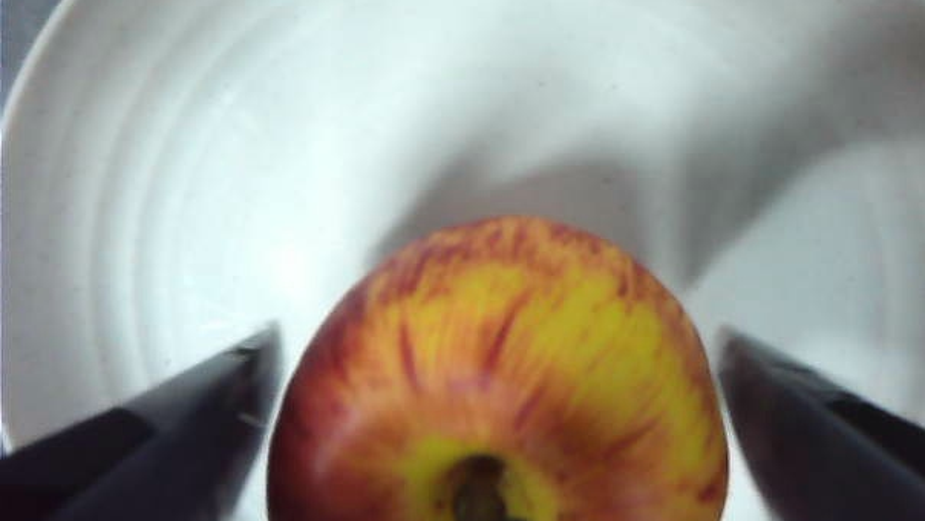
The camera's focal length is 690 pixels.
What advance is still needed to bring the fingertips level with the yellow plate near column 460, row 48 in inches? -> 0.9
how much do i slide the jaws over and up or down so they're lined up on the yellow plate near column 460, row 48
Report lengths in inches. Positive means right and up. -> (-0.3, 2.1)
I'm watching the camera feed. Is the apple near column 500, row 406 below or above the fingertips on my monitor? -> below
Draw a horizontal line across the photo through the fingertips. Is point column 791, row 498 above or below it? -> below
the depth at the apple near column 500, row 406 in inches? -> 3.3
